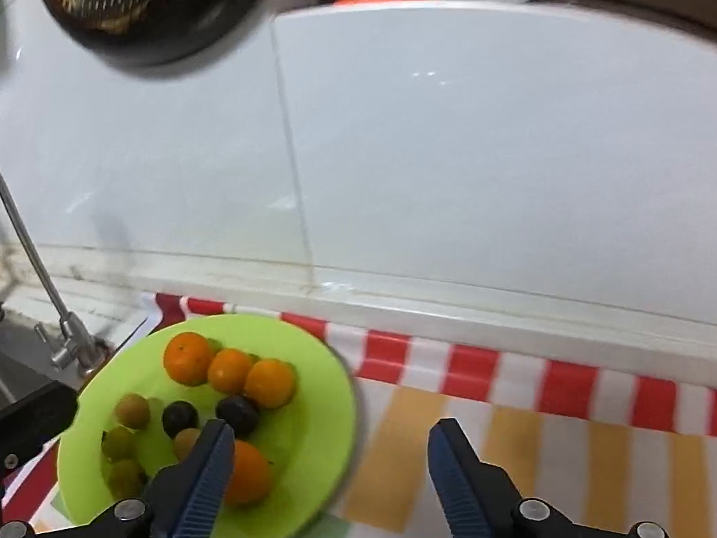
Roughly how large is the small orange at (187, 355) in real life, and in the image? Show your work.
Actual size ~ 4.1 cm
Edges: (179, 384), (195, 332)
Size in pixels = sqrt((195 - 179)**2 + (384 - 332)**2) = 54 px
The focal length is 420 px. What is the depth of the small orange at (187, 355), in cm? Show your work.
Distance from the camera = focal length * actual size / size in pixels = 420 * 4.1 / 54 = 31.9 cm
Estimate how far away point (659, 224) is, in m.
0.20
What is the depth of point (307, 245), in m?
0.31
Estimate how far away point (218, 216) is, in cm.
32.4
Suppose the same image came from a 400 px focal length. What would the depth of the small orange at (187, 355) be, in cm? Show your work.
Distance from the camera = focal length * actual size / size in pixels = 400 * 4.1 / 54 = 30.4 cm
